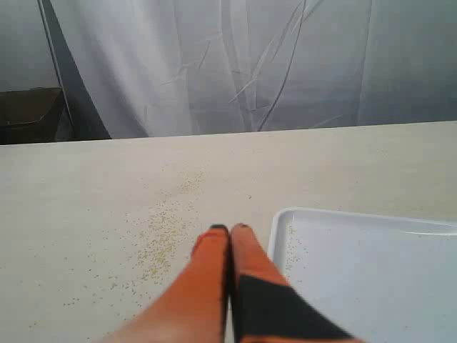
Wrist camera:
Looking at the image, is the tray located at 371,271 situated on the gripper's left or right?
right
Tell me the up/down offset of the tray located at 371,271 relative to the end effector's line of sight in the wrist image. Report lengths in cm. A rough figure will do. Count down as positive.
17
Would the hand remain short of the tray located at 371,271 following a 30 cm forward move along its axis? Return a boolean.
false
